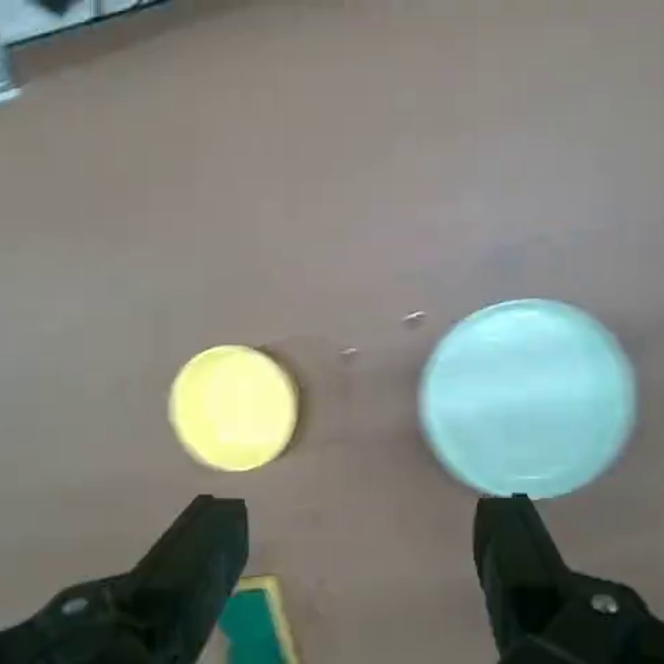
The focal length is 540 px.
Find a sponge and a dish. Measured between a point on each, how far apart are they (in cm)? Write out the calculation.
Sponge: at (259, 624), depth ≈ 54.9 cm
Dish: at (235, 407), depth ≈ 53.6 cm
Gap across the image ≈ 22.7 cm
Depth gap = 54.9 − 53.6 = 1.3 cm
Straight-line distance = √(gap across the image² + depth gap²) = √(22.7² + 1.3²) = 22.7 cm
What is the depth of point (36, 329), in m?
0.568
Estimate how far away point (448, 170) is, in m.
0.488
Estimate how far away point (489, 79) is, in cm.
47.4
